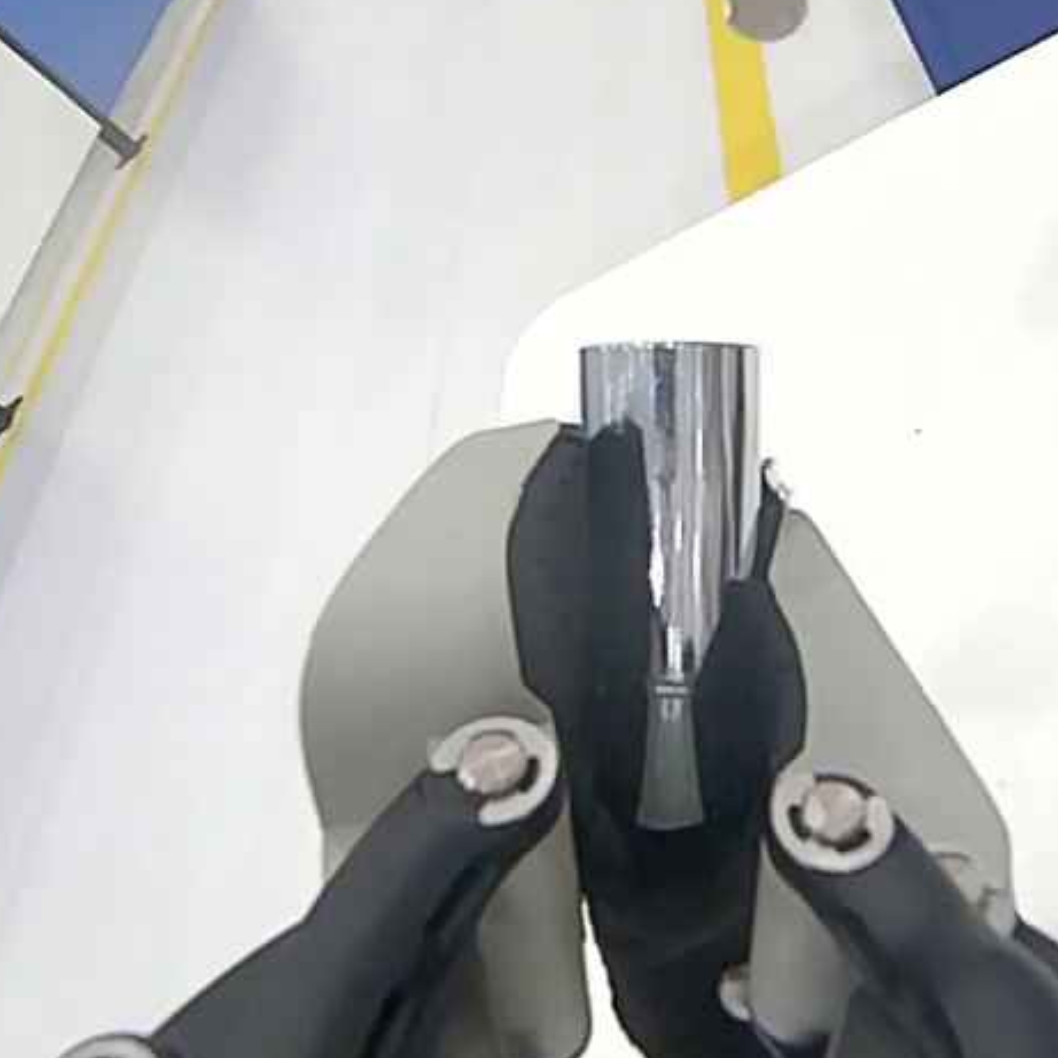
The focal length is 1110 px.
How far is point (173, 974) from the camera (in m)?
1.526
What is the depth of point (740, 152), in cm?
179.2
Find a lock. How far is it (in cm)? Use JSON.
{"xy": [671, 551], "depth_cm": 10.9}
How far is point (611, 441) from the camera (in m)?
0.113
